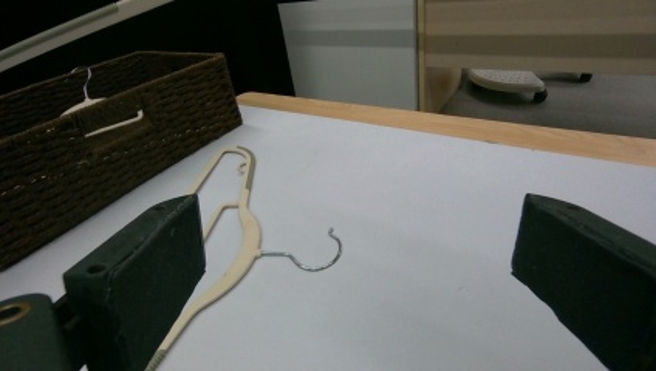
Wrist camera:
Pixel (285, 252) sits 13 in from the camera.
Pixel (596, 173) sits 13 in from the camera.
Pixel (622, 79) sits 67 in from the camera.
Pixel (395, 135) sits 18 in from the camera.
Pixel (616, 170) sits 13 in from the camera.
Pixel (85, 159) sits 16 in from the camera.
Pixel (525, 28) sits 47 in from the camera.
